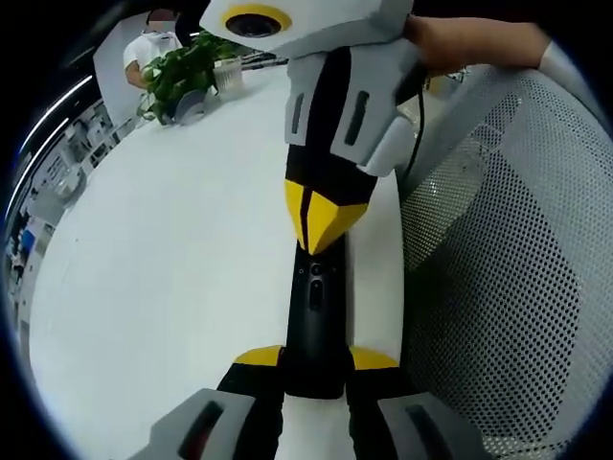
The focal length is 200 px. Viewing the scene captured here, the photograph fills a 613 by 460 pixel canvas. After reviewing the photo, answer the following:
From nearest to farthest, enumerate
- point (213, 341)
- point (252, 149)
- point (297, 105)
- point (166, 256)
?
point (297, 105) → point (213, 341) → point (166, 256) → point (252, 149)

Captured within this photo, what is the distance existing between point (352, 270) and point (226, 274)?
0.340 ft

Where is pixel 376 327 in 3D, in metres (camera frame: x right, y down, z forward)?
(0.042, 0.058, 0.131)

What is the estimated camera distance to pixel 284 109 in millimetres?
344

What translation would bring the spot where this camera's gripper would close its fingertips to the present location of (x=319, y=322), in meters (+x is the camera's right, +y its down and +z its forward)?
(0.004, -0.001, -0.001)

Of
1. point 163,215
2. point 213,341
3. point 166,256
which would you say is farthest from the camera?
point 163,215

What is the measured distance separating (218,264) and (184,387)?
0.368 feet

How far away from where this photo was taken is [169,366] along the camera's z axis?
110 millimetres

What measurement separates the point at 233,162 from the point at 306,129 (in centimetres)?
18.1

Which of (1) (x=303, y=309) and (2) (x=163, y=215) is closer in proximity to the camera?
(1) (x=303, y=309)

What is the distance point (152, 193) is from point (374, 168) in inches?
12.23

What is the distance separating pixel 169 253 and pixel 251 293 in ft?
0.353

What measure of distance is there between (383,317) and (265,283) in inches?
3.64

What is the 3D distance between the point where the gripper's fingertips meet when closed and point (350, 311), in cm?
3.0

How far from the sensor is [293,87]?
0.336 ft

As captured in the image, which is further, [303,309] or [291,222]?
[291,222]

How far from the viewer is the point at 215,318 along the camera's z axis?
0.136m

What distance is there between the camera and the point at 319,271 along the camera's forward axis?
5.60 inches

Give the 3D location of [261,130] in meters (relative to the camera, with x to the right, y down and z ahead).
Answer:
(-0.094, -0.191, 0.291)

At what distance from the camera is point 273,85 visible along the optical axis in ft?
1.629

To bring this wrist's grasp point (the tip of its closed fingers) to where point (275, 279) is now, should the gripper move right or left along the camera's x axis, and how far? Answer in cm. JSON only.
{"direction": "left", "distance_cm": 3.0}

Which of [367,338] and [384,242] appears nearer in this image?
[367,338]

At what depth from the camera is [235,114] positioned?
354 millimetres

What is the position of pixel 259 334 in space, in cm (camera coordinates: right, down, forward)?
(-4.2, 6.4, 13.1)

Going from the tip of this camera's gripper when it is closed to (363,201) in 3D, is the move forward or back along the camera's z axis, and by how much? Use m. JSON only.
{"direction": "back", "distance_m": 0.020}

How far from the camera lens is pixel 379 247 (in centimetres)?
16.5

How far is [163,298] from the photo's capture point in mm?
142
